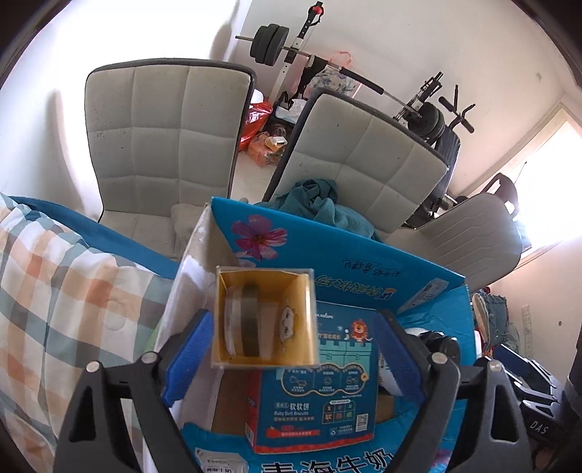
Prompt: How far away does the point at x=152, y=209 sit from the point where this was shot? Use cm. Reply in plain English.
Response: Somewhere near 50.8cm.

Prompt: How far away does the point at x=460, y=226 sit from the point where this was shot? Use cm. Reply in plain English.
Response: Somewhere near 75.7cm.

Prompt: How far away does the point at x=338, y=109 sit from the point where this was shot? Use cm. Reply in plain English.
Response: Somewhere near 35.0cm.

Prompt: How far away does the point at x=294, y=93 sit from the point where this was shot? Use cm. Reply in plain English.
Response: Somewhere near 130.8cm.

